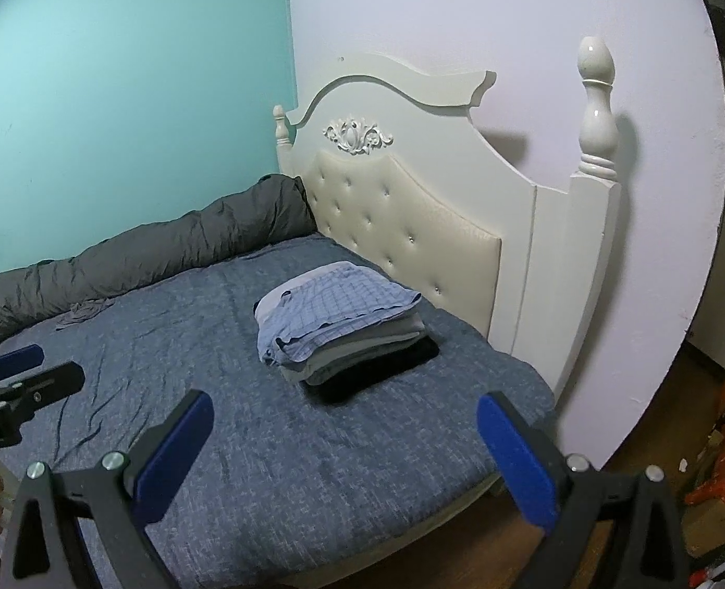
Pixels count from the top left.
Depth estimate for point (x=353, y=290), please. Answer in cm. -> 56.8 centimeters
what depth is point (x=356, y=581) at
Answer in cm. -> 55.1 centimeters
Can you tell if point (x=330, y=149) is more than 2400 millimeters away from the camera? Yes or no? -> no
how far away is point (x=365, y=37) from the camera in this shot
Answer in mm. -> 757 millimeters
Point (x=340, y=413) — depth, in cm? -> 49.9 centimeters
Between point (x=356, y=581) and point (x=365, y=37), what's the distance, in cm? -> 149.6 centimeters
